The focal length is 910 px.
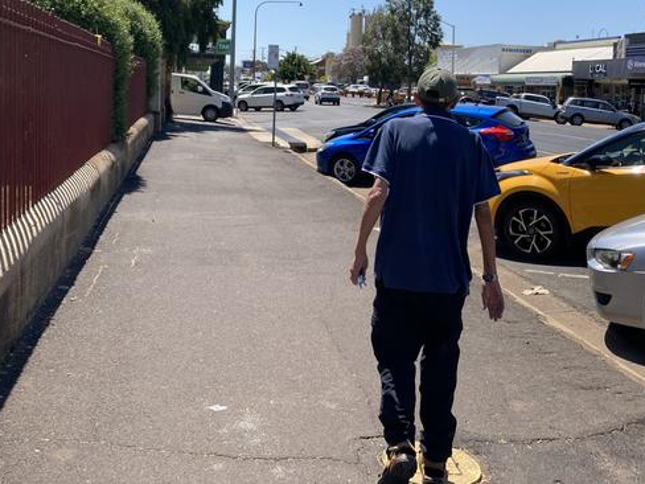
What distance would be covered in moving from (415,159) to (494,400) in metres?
1.87

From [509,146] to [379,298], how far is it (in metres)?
12.2

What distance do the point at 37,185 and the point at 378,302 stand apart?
421 centimetres

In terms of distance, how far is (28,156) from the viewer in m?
6.95

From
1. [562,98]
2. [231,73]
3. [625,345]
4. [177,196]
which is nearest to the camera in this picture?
[625,345]

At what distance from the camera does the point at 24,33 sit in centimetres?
664

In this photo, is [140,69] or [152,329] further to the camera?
[140,69]

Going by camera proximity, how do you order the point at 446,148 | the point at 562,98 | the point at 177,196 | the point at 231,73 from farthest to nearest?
the point at 562,98 → the point at 231,73 → the point at 177,196 → the point at 446,148

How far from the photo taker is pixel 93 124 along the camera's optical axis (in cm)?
1163

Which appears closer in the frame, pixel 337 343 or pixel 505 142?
pixel 337 343

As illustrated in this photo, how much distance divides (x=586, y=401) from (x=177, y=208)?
294 inches

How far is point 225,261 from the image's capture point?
8560 mm

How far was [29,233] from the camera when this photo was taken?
627 centimetres

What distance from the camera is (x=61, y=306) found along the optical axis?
21.7 ft

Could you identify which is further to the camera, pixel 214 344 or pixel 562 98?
pixel 562 98

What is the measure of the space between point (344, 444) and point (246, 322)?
2.20 meters

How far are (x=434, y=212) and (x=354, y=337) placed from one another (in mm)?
2452

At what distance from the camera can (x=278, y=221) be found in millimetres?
11113

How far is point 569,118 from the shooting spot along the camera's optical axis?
174 feet

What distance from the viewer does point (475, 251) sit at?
10303 millimetres

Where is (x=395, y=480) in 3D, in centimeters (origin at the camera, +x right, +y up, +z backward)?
(31, -102, -389)

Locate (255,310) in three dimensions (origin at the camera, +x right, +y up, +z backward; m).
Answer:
(-0.50, -0.51, -6.85)

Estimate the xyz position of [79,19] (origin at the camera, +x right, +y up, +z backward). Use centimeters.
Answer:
(-351, 322, -1318)
